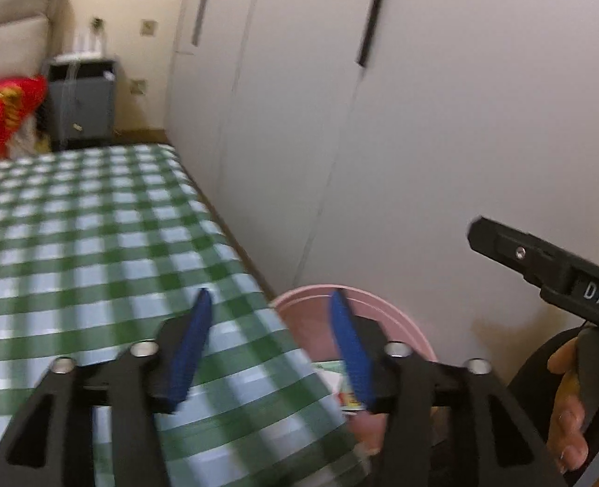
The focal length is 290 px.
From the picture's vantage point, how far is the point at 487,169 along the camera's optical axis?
10.90 inches

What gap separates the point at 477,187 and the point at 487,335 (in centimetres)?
18.9

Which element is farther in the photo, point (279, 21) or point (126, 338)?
point (279, 21)

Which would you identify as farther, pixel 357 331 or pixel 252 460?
pixel 252 460

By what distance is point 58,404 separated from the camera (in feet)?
0.14

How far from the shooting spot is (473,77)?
25.6cm

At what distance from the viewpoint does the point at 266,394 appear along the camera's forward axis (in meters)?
0.22

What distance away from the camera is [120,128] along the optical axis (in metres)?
1.28

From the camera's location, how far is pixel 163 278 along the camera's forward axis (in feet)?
0.96

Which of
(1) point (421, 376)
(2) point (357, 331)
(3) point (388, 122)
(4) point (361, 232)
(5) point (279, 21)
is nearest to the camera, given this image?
(1) point (421, 376)

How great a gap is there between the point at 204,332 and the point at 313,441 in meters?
0.17

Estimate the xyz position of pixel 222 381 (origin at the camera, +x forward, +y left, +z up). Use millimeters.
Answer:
(220, 63, -120)

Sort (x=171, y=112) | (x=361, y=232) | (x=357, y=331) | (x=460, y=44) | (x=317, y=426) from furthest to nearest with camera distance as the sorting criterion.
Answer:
(x=171, y=112) > (x=361, y=232) > (x=460, y=44) > (x=317, y=426) > (x=357, y=331)

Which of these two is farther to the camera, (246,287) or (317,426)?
(246,287)

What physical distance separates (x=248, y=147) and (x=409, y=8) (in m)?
0.52

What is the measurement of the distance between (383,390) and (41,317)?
302mm

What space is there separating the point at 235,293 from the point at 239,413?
13.9 cm

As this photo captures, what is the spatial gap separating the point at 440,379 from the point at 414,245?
1.102ft

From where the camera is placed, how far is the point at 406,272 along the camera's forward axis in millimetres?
400

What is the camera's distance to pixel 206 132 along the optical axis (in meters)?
0.91

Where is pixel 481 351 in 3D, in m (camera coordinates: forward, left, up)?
(0.311, -0.247, -0.148)

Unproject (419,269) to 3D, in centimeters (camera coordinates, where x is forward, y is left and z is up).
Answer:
(38.1, -17.0, -3.8)

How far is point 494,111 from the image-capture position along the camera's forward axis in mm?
250
